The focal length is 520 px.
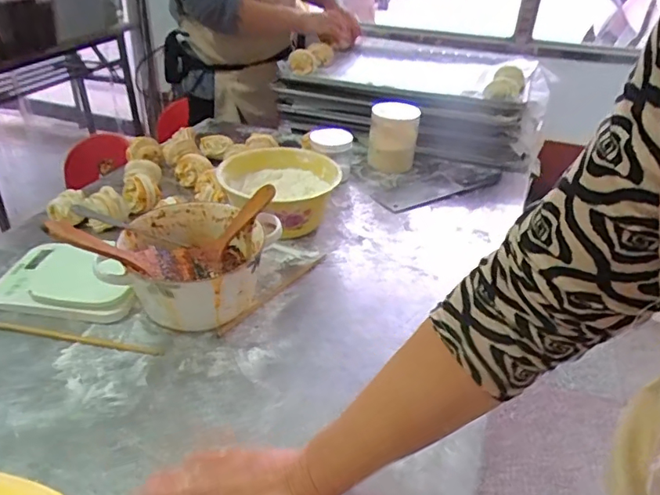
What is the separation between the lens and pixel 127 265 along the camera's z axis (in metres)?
0.621

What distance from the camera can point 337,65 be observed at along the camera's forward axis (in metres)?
1.404

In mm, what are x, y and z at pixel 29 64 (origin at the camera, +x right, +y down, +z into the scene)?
(-1338, -814, 2277)

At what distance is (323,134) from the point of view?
3.382 ft

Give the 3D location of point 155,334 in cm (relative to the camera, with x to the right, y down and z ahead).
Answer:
(-22.7, 11.3, 67.2)

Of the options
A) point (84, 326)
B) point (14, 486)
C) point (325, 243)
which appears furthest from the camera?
point (325, 243)

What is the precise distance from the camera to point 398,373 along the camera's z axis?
0.444 meters

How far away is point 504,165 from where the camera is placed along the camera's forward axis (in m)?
1.180

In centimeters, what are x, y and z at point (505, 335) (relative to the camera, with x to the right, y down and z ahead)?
(12.8, 6.4, 38.9)

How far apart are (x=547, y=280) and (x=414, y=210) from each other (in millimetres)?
624

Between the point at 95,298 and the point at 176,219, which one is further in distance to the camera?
the point at 176,219

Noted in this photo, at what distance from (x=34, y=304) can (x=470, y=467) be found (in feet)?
1.878

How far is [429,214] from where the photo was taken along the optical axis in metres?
0.953

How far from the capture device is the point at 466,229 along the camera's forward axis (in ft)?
3.027

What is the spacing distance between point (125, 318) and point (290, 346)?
0.228 meters

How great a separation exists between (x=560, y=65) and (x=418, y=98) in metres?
1.573

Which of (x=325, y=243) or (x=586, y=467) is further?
(x=586, y=467)

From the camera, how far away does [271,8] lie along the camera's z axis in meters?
1.394

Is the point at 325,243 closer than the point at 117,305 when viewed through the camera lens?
No

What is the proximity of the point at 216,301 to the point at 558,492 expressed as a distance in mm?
1149

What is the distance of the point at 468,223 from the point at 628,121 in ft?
2.185

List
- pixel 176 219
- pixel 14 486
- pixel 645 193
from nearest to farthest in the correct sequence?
pixel 645 193
pixel 14 486
pixel 176 219

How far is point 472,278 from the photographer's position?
40.7cm
